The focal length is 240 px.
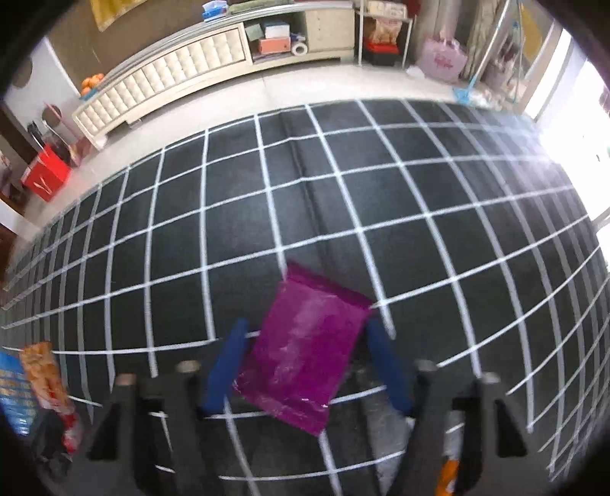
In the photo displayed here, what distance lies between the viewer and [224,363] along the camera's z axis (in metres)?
0.087

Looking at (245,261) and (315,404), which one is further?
(245,261)

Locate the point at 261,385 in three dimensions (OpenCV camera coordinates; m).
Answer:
(-0.024, 0.067, 0.110)

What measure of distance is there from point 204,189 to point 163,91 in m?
1.333

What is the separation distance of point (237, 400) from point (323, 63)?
4.971 ft

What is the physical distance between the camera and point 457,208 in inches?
5.77

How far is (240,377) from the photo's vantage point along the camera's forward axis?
0.366 ft

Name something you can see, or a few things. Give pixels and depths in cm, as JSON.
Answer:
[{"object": "purple foil packet", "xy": [305, 350], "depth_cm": 11.5}]

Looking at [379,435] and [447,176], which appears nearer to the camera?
[379,435]

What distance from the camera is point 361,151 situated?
0.170 metres

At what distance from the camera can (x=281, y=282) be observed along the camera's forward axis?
5.44 inches

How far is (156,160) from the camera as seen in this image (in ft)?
0.630

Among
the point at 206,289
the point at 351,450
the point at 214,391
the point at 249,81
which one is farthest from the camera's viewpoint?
the point at 249,81

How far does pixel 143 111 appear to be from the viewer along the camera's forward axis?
3.019 ft

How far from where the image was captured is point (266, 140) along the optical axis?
7.17 inches

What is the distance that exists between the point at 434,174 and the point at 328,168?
0.286 feet

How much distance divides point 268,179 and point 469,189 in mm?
164

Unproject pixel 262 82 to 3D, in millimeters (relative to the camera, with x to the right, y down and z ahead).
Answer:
(-225, -927, 951)
